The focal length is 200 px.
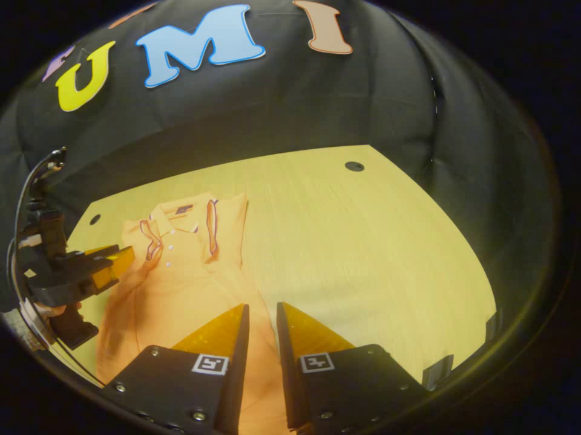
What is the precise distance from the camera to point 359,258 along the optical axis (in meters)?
0.30

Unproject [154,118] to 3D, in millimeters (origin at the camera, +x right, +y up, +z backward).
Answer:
(-401, 355, -408)

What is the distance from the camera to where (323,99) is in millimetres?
496

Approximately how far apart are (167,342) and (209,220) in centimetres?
27.5

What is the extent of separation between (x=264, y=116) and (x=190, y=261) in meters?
0.50

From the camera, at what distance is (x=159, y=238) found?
1.125ft

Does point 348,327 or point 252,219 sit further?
point 252,219

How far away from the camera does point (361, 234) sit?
0.34 m

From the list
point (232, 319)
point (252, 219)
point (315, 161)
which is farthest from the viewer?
point (315, 161)

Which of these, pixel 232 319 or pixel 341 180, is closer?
pixel 232 319

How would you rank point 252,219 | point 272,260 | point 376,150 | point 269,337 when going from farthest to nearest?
1. point 376,150
2. point 252,219
3. point 272,260
4. point 269,337

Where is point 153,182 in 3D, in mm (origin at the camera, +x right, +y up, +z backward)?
(-496, 152, -569)

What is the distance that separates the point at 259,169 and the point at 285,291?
0.42 metres

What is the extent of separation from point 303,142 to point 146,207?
551 millimetres

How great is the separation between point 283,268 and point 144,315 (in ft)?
0.84

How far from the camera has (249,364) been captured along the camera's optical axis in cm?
17.5

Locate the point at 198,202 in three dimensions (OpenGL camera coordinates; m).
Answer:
(-0.226, 0.045, -0.440)

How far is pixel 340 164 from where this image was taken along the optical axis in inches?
21.35

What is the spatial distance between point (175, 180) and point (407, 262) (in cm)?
68.7

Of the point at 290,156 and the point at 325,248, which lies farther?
the point at 290,156

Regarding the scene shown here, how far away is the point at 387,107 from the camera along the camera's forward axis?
51.1cm

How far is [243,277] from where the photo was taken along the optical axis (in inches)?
10.87

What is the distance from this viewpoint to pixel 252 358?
0.18m
